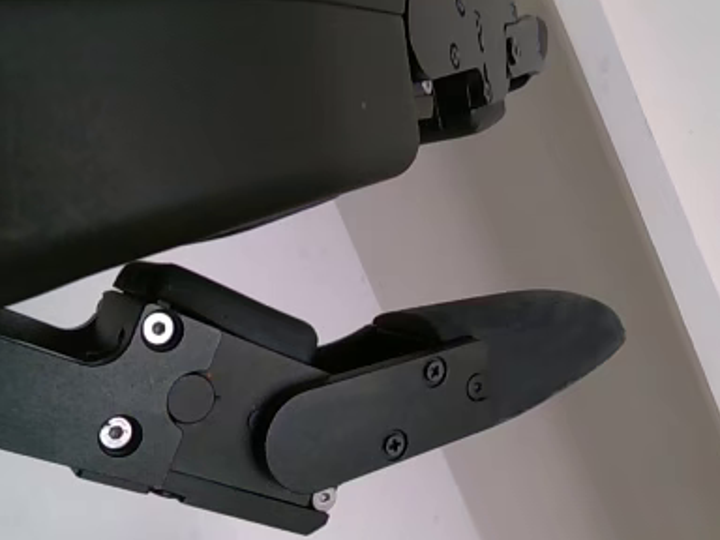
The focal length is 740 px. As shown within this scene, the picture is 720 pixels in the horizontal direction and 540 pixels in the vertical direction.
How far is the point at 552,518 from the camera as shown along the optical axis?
2.409 feet

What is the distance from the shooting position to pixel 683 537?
758 millimetres

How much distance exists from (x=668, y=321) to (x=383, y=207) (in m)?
0.317

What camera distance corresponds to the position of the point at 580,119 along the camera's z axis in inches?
29.57

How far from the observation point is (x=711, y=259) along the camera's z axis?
747 mm

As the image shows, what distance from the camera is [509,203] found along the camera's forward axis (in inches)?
30.16

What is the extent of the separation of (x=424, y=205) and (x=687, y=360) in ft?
1.034

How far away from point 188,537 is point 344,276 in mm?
397

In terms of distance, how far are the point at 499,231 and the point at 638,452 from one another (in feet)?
0.899

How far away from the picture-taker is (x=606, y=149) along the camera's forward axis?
2.445 ft

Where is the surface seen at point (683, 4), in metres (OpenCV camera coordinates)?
(0.311, -0.254, 0.727)

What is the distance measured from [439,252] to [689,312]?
0.260 meters

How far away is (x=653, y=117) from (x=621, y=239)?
12.4 centimetres

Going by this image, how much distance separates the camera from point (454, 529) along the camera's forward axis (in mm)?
605

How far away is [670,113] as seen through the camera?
29.31 inches

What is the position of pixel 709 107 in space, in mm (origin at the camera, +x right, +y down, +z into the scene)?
(343, -158, 735)

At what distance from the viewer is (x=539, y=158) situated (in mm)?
760

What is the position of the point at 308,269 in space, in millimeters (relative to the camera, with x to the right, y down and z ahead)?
(-43, 0, 613)
